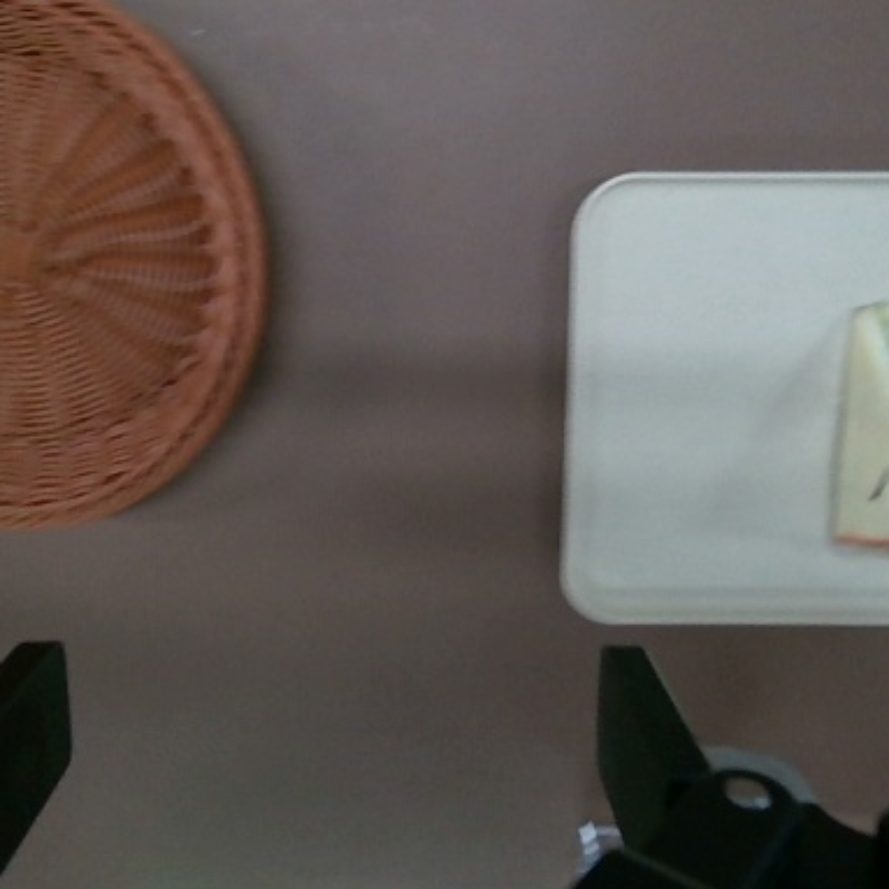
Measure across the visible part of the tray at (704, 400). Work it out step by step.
Actual size ≈ 26.9 cm
Opposite edges: (853, 175), (853, 625)
Apparent size = 625 − 175 = 450 px
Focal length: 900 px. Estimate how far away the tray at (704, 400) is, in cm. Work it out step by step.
Depth = focal length × actual size ÷ apparent size = 900 × 26.9 ÷ 450 = 53.8 cm
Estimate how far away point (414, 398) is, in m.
0.529
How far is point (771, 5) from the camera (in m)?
0.477
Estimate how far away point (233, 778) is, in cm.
58.6
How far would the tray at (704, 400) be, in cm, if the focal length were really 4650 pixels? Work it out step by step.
Depth = focal length × actual size ÷ apparent size = 4650 × 26.9 ÷ 450 = 278.0 cm
